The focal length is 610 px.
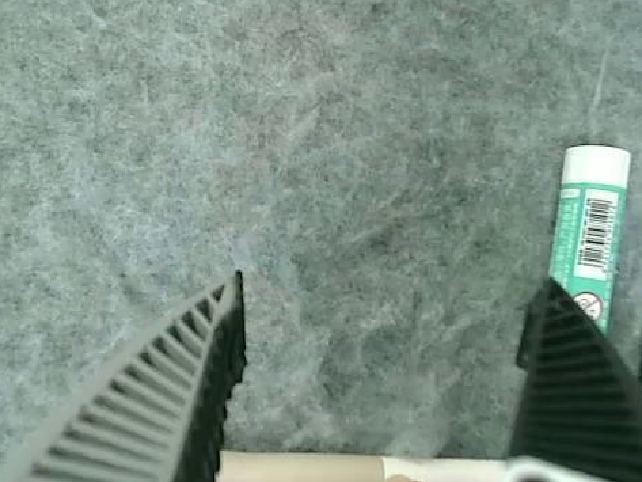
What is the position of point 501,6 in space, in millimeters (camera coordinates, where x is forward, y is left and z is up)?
(213, -63, 81)

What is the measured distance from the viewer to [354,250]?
200mm

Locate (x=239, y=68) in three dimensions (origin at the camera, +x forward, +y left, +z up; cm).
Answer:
(19.7, 2.6, 5.6)

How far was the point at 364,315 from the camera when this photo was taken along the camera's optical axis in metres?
0.200

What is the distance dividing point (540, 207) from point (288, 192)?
0.087m

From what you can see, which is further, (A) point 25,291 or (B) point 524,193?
(B) point 524,193

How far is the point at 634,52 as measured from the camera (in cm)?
22.0

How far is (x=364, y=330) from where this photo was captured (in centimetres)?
20.0

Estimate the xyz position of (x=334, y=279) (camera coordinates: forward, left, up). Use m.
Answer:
(0.199, -0.004, -0.012)

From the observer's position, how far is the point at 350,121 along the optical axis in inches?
7.95

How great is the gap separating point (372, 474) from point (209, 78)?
5.31 inches

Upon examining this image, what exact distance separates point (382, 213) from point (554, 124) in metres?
0.070

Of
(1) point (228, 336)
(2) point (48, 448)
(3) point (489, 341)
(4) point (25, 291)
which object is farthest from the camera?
(3) point (489, 341)

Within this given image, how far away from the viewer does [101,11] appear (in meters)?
0.190

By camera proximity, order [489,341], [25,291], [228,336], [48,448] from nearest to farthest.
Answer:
[48,448] < [228,336] < [25,291] < [489,341]

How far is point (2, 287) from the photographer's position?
18.2 cm

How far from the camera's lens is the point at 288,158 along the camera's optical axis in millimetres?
198

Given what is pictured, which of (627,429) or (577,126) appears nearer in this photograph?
(627,429)

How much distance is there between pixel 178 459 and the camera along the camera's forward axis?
0.083 meters

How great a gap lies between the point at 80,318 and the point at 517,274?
5.59 inches

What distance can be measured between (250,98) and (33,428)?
120 millimetres

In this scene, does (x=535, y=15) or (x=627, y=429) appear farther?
(x=535, y=15)

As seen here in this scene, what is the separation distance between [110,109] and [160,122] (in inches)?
0.62
